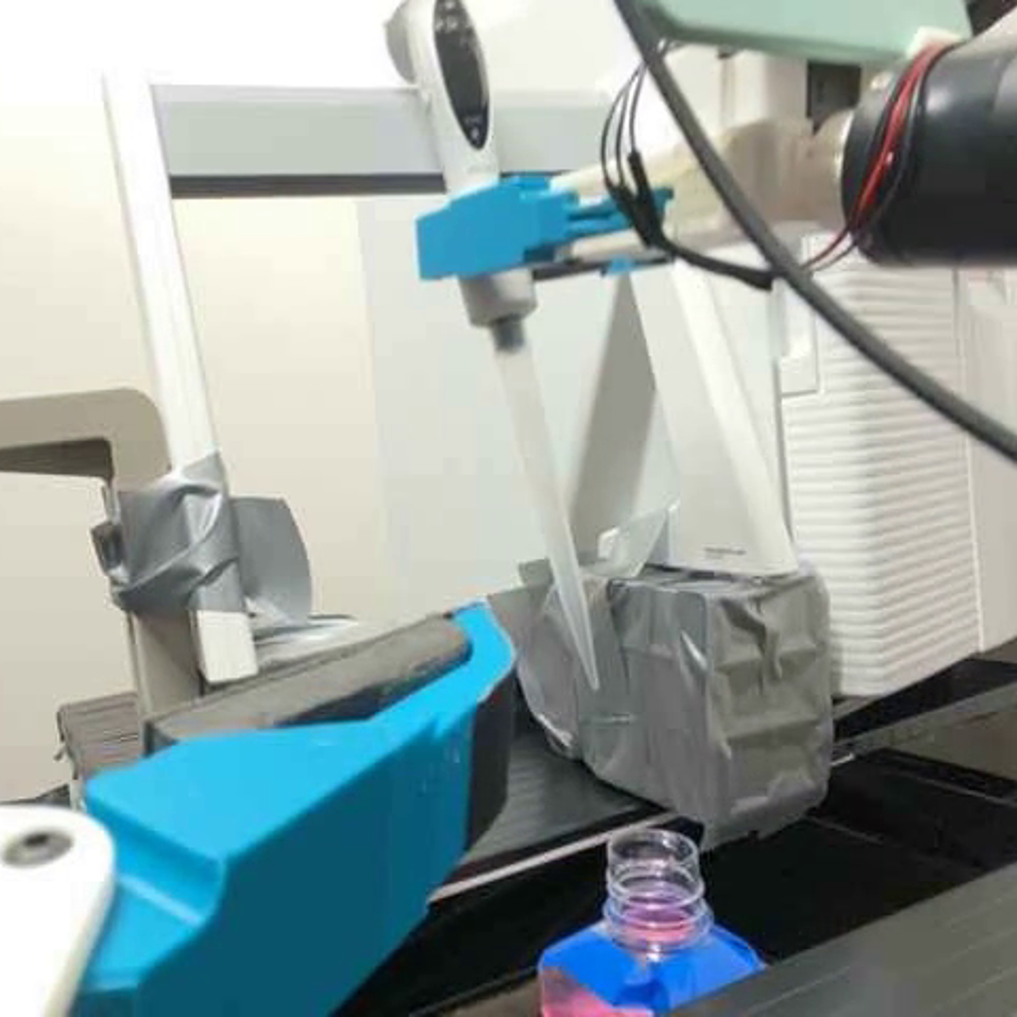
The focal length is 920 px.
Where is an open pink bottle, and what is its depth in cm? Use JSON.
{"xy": [651, 933], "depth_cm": 35.0}
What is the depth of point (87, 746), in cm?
73.0
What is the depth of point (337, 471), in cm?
113.6
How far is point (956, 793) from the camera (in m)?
0.692
